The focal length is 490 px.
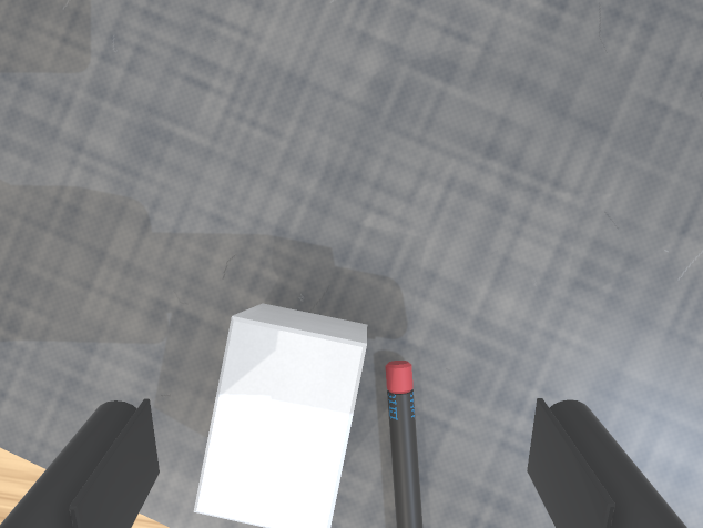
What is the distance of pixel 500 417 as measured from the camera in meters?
0.165

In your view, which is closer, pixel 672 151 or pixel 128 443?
pixel 128 443

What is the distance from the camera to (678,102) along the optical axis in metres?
0.162

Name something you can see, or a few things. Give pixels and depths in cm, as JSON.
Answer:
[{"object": "pen", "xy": [404, 445], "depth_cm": 15.7}, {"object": "block", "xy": [282, 418], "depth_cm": 12.7}]

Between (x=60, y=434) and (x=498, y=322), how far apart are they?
157 mm

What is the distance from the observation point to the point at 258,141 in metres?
0.167

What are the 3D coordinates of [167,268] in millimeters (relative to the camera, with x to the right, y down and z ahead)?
(-64, 2, 168)

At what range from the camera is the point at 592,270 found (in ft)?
0.536

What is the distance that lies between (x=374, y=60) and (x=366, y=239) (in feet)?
0.200

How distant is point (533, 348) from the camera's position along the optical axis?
164 mm

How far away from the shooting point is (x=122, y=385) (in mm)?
169

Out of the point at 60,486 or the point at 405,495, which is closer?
the point at 60,486

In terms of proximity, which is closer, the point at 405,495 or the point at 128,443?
the point at 128,443

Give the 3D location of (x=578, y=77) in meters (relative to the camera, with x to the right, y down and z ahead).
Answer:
(0.076, -0.063, 0.163)

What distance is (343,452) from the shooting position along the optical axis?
0.127 m

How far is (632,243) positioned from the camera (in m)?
0.163

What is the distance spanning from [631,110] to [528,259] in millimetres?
60

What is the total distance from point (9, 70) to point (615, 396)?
0.237 meters
